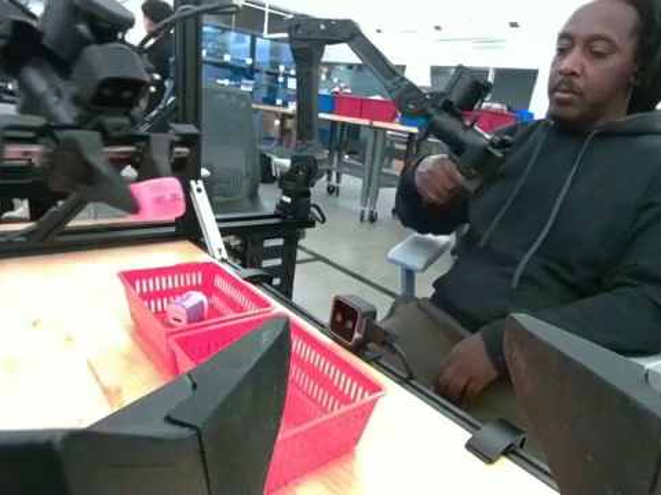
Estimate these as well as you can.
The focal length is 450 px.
### Please report the distance between the lens and the spot at (393, 337).
Maybe 48.2 centimeters.

### how far is the spot at (511, 209) from the spot at (32, 55) in real life
Roughly 60.1 centimeters.

### Tell me the distance between the camera and the spot at (539, 213).
Roughly 60.7 centimeters from the viewpoint.

### How far is the spot at (539, 213) to the spot at (384, 24)?
Somewhere around 418.8 centimeters.

### Give me the range from the camera to the spot at (518, 267).
That's 61.5 centimeters.

